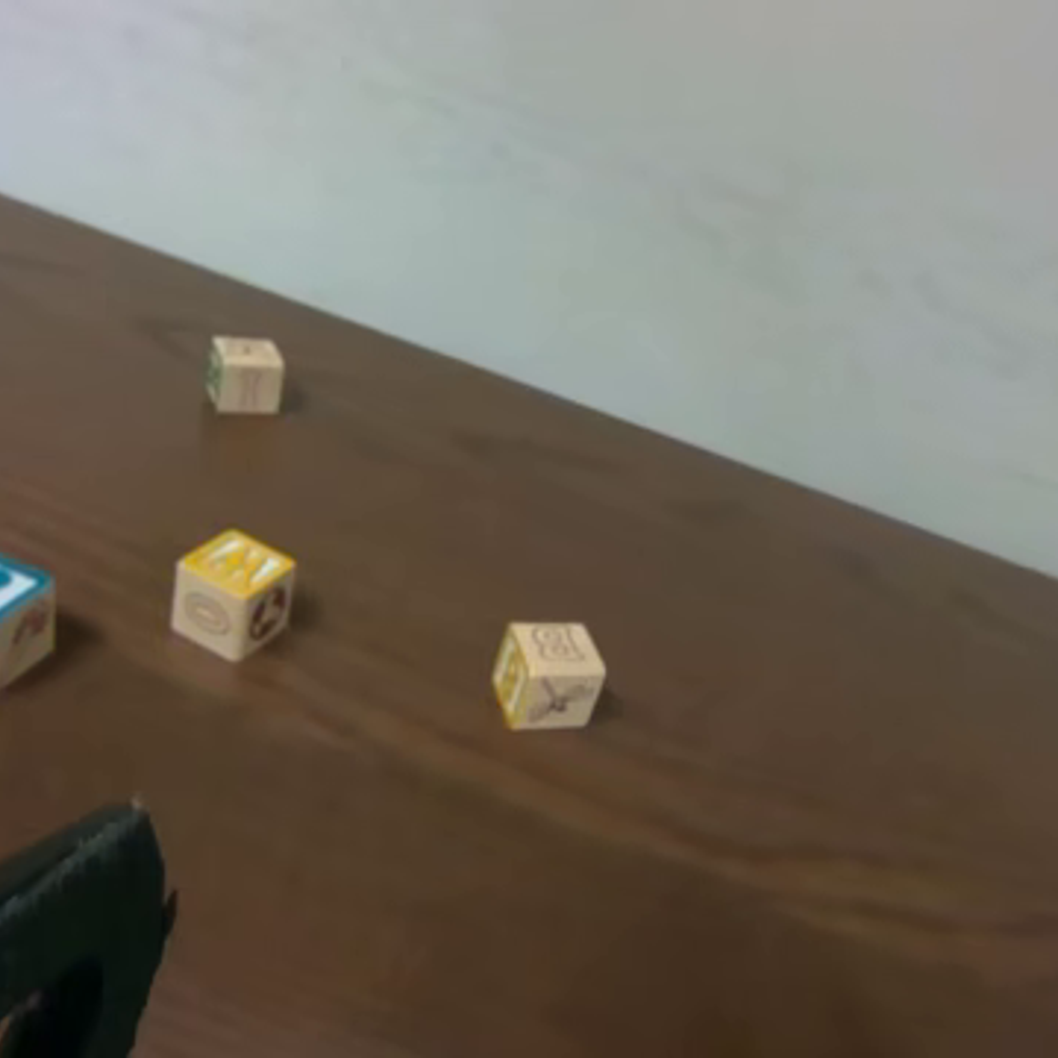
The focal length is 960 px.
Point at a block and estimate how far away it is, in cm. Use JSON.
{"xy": [230, 606], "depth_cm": 33.1}
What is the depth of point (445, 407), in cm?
56.7
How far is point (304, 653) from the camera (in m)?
0.356
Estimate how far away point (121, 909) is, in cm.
9.0
